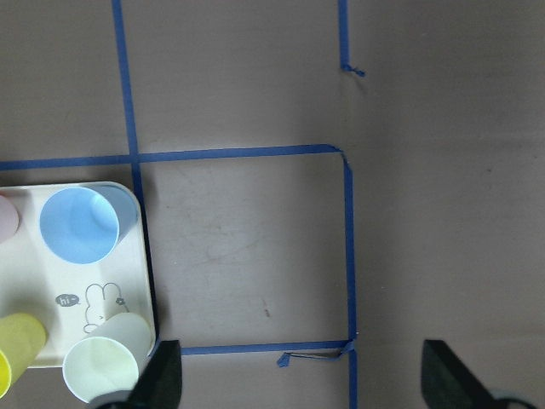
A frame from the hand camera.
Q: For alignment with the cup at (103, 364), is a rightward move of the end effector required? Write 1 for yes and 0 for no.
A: 0
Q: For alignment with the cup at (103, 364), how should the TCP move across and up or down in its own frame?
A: left: 21.3 cm, down: 15.8 cm
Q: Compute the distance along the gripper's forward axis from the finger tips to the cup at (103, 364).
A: 27.8 cm
